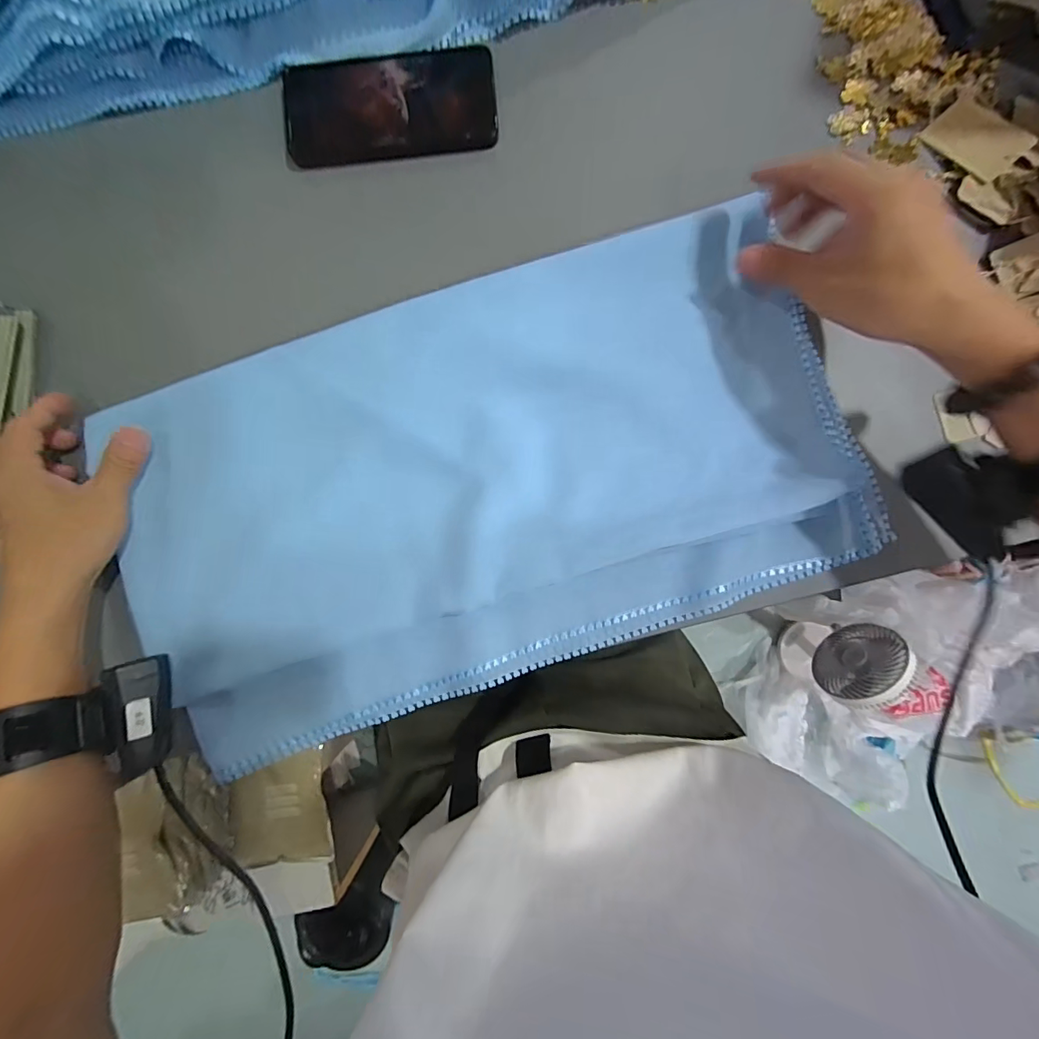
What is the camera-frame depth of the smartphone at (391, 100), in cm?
35.9
